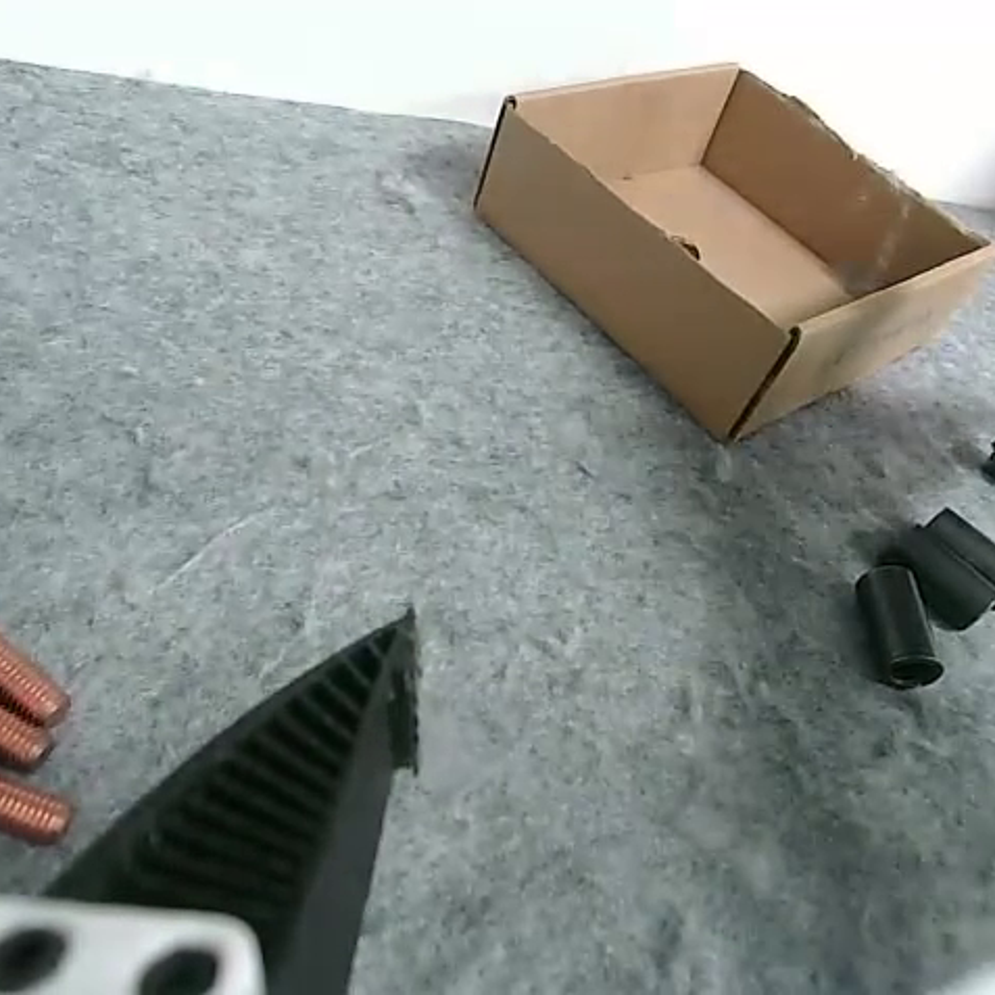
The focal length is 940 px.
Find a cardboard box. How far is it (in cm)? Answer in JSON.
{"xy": [631, 232], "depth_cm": 34.3}
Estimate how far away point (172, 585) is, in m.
0.243
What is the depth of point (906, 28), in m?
0.463
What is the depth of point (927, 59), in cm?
47.7
